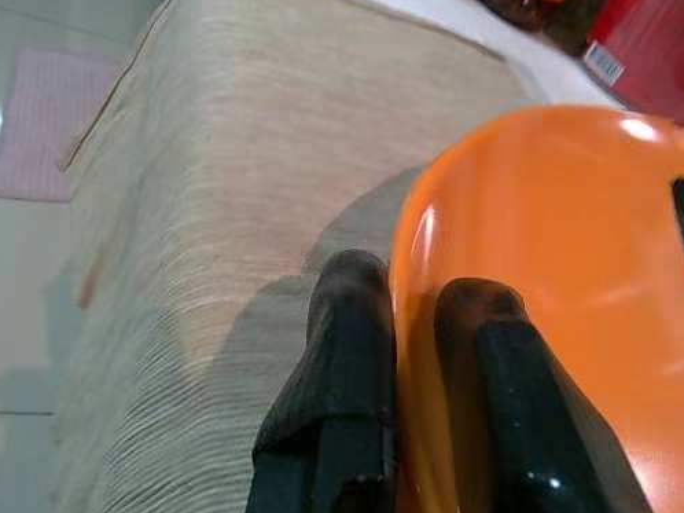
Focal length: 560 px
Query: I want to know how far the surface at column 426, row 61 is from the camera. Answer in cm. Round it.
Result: Depth: 27cm.
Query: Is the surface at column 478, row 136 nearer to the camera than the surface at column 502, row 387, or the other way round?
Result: Looks like the surface at column 502, row 387.
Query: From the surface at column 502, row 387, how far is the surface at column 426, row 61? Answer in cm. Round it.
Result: Just about 23cm.
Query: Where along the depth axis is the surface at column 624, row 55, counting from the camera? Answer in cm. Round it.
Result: About 35cm from the camera.
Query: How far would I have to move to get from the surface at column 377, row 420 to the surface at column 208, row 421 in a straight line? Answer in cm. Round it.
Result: It comes to 6cm.
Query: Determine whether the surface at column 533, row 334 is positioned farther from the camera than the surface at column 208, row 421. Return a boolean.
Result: false
